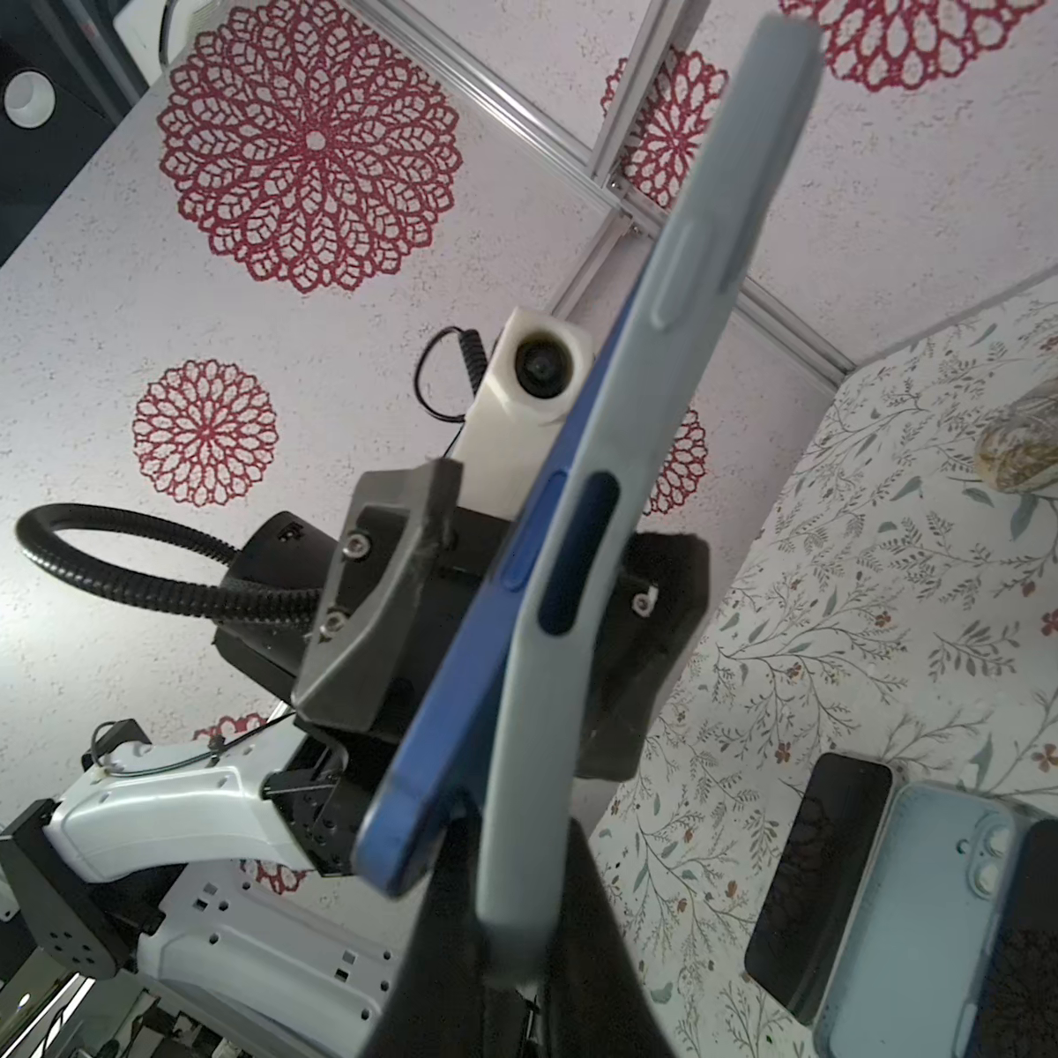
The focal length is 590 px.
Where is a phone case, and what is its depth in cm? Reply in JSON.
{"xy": [903, 982], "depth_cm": 29.7}
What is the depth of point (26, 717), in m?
0.670
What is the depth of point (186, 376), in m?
0.725
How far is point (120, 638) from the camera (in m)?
0.690
